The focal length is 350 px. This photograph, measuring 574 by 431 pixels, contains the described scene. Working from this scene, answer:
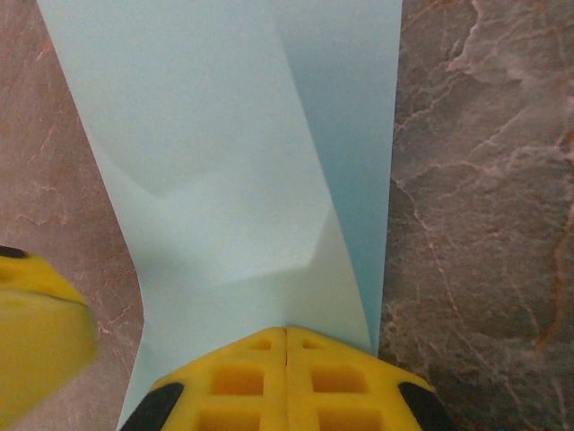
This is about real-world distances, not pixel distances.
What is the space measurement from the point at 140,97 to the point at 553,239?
0.106 metres

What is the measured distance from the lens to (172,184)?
0.322 ft

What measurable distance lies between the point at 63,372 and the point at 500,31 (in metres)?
0.101

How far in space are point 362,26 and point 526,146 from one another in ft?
0.110

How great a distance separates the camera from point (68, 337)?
7.5 centimetres

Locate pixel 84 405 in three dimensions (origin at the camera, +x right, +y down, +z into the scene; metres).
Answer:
(-0.090, 0.085, 0.152)

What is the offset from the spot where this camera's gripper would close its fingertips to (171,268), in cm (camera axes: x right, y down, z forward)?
(-3.5, -1.9, 0.9)

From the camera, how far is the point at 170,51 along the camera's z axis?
94mm

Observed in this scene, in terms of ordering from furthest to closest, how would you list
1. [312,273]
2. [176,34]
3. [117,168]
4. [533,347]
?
[117,168] → [176,34] → [312,273] → [533,347]

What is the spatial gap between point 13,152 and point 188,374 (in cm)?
18.9

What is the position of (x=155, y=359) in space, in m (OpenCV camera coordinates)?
(-0.044, 0.047, 0.113)

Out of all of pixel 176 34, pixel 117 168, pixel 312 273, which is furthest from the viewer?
pixel 117 168

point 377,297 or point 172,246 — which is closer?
point 377,297

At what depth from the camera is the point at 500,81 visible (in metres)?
0.050

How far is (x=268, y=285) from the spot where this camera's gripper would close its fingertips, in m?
0.024

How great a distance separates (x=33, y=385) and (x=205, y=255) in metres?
0.043

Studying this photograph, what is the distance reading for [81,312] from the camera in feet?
0.263

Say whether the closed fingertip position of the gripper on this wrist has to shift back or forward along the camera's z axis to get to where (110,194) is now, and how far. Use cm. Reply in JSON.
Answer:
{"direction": "forward", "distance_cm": 2.9}

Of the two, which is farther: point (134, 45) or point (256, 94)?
point (134, 45)

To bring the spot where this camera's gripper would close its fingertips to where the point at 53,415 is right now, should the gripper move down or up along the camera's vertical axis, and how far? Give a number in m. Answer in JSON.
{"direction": "down", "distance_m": 0.069}

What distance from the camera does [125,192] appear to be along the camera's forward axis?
0.378 ft

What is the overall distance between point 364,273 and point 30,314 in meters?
0.064

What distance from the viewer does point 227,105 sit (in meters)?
0.082

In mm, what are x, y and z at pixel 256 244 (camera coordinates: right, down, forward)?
(-8, 7, 80)

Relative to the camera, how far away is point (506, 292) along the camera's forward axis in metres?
0.051

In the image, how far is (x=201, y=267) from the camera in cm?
9.3

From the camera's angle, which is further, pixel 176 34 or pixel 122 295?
pixel 122 295
